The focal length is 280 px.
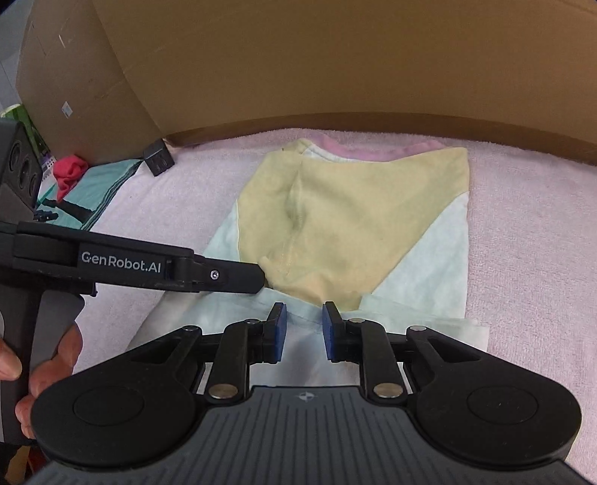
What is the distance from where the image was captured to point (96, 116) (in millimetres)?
456

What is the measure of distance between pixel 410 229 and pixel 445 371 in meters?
0.137

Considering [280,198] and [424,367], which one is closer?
[424,367]

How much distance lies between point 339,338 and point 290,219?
132 millimetres

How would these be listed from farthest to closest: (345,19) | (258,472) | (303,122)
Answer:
(303,122)
(345,19)
(258,472)

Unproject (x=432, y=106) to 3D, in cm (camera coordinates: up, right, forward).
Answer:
(12.1, 11.7, 20.6)

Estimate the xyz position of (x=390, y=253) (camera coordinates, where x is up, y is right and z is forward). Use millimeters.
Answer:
(-7, 60, 176)

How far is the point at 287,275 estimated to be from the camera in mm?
183

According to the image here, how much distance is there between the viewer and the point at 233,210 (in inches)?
9.92

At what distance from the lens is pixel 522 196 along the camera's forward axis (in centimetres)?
16.9

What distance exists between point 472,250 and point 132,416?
0.194m

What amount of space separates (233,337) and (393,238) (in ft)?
0.435

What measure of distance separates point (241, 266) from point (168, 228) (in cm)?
16.5

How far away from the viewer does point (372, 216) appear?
19.6cm

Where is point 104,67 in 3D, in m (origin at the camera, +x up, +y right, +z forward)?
(0.306, -0.339, 0.328)

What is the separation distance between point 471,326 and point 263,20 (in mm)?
292

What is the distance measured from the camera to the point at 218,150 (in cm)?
35.9

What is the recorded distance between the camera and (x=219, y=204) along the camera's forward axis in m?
0.279

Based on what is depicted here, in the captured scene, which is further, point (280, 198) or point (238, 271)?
point (280, 198)

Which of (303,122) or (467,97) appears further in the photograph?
(303,122)

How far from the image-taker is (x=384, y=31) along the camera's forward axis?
0.168 m

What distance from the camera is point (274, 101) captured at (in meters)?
0.281

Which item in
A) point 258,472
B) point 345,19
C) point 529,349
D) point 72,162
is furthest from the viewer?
point 72,162
